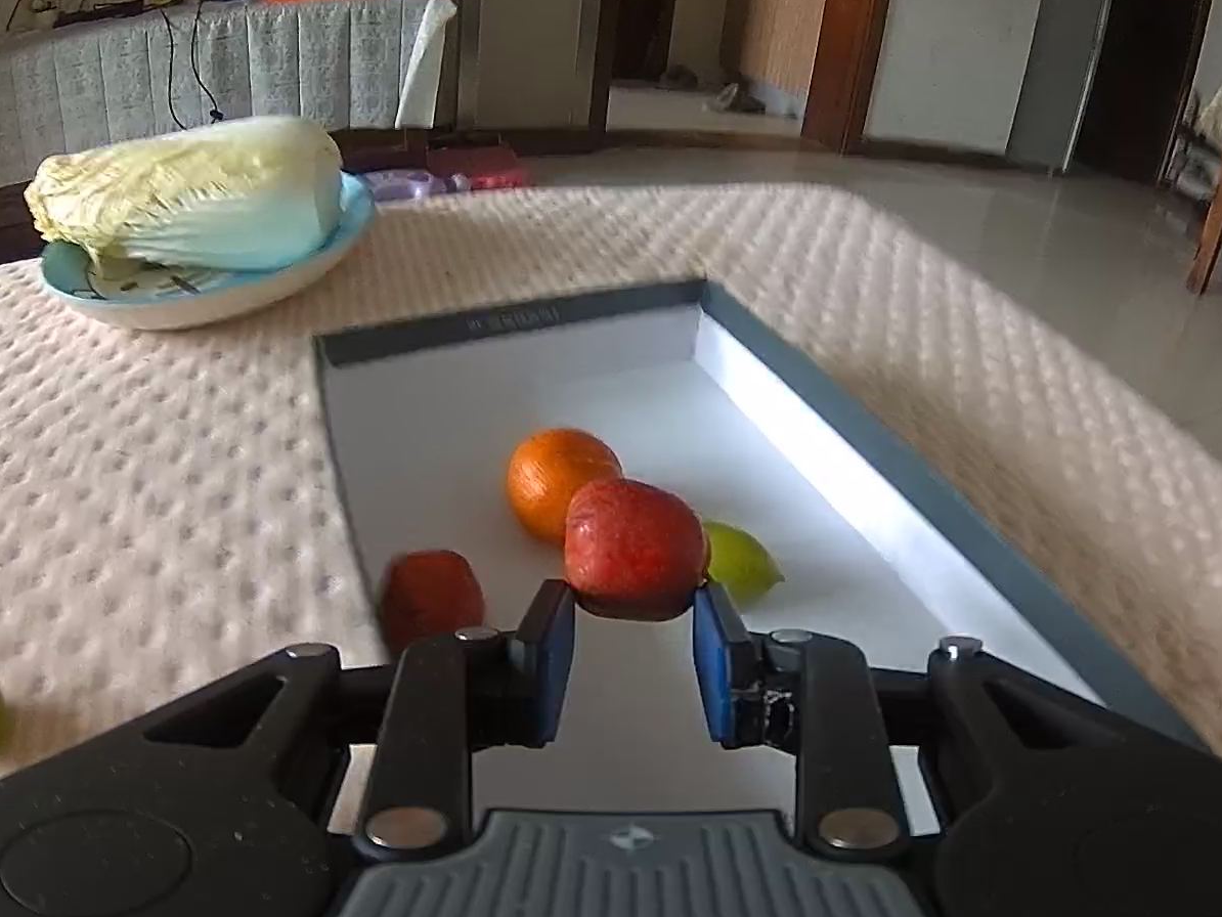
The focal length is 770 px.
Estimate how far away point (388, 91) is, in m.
1.511
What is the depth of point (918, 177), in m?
2.556
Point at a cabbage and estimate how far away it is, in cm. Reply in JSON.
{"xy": [247, 192], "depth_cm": 34.0}
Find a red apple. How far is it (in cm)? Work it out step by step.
Position in the image: (634, 544)
Edge pixels: (565, 545), (708, 553)
Apparent span = sqrt((708 - 565)**2 + (553 - 545)**2) = 143 px
Actual span ~ 2.8 cm
Distance from the camera = focal length * actual span / apparent span = 770 * 2.8 / 143 = 15.1 cm
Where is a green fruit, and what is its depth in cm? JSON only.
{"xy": [741, 563], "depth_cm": 21.9}
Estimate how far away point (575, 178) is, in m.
2.038
